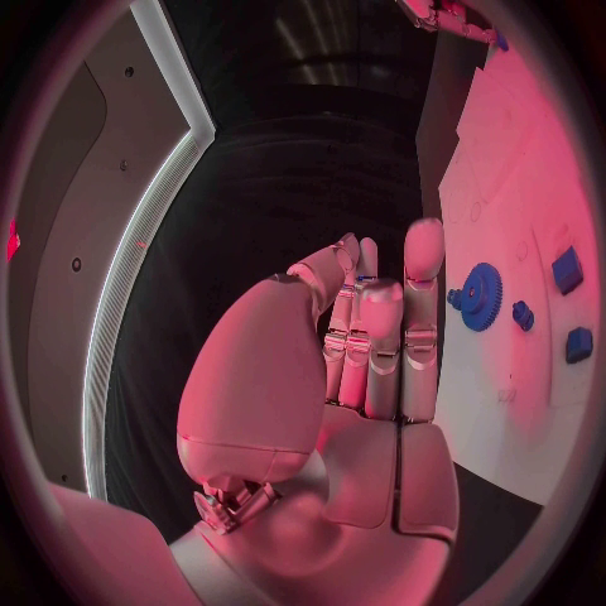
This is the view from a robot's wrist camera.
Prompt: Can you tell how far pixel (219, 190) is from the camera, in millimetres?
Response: approx. 971 millimetres

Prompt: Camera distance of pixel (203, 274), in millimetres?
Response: approx. 791 millimetres

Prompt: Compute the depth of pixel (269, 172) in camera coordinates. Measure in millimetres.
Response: approx. 895 millimetres

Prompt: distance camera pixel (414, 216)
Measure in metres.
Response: approx. 0.643 metres

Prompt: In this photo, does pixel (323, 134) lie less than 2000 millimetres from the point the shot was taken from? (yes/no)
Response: yes

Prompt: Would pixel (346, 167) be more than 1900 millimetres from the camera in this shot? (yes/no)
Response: no

